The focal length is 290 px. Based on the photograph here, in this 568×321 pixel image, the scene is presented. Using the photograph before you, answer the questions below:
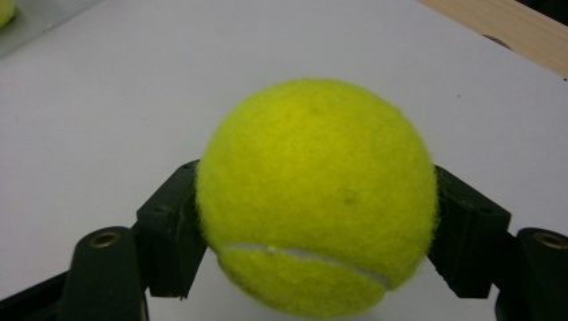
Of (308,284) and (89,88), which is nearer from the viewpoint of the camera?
(308,284)

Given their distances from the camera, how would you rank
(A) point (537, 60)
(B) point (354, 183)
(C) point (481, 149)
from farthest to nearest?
(A) point (537, 60), (C) point (481, 149), (B) point (354, 183)

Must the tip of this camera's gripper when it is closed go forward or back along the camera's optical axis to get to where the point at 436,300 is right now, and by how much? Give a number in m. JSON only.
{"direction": "forward", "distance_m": 0.047}

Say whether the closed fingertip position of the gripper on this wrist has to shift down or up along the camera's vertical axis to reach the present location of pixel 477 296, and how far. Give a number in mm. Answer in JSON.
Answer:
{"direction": "down", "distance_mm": 28}

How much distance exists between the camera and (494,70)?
0.223 m

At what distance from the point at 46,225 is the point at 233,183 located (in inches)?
6.93

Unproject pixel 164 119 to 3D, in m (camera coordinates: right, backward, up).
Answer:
(-0.085, -0.206, 0.029)

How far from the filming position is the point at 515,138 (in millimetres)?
200

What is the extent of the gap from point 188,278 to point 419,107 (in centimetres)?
19.5

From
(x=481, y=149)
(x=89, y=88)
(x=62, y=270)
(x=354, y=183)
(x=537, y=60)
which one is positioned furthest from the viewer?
(x=537, y=60)

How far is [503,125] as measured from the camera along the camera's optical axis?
204 millimetres

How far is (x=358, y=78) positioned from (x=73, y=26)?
9.48 inches

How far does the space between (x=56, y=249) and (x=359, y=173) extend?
0.627 feet

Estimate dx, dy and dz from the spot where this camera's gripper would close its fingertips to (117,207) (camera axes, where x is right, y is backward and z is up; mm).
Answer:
(-112, -68, -23)

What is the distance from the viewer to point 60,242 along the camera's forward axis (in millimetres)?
171

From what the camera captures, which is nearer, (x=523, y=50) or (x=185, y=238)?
(x=185, y=238)

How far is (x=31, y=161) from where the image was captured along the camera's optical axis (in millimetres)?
193

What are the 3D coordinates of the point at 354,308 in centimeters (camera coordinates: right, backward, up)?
(1.6, -6.6, -3.4)

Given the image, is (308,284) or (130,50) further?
(130,50)

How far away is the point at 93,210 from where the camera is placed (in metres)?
0.179

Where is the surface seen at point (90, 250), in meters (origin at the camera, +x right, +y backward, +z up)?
(-0.041, -0.061, -0.019)

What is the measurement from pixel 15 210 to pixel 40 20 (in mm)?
169

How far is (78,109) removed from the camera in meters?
0.210

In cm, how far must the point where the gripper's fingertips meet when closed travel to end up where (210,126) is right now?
11.3

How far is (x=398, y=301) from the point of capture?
159 millimetres

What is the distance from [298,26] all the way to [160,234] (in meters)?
0.221

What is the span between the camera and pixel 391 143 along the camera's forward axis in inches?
2.62
